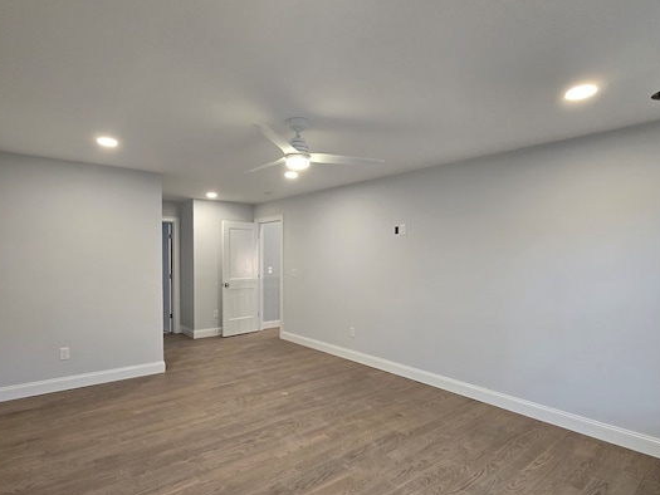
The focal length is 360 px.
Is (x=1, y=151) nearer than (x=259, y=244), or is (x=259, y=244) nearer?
(x=1, y=151)

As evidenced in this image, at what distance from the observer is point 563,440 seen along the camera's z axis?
2988mm

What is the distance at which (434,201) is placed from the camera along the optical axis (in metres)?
4.27

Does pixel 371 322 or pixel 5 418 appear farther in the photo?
pixel 371 322

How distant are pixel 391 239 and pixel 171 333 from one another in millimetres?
4569

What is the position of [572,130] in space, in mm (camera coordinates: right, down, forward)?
(1905, -918, 3080)

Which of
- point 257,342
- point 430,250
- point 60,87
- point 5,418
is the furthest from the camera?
point 257,342

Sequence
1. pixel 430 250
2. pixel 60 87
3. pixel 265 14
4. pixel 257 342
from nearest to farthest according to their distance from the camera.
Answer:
pixel 265 14
pixel 60 87
pixel 430 250
pixel 257 342

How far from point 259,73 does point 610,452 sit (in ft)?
12.0

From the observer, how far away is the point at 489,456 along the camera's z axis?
2.68 m

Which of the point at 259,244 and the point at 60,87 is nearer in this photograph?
the point at 60,87

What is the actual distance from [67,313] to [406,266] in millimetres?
3887

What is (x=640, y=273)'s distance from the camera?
2929 millimetres

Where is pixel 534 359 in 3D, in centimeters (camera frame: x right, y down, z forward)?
(188, 105, 343)

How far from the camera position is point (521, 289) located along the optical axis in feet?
11.6

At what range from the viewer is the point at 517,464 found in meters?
2.61

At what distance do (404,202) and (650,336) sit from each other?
8.45 ft

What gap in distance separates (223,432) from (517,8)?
3.27 meters

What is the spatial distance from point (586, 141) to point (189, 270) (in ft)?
18.8

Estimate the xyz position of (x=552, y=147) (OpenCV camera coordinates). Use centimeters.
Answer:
(194, -86, 339)

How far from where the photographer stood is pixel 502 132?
10.2ft

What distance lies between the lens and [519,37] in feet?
5.88

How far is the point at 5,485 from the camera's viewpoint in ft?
6.75
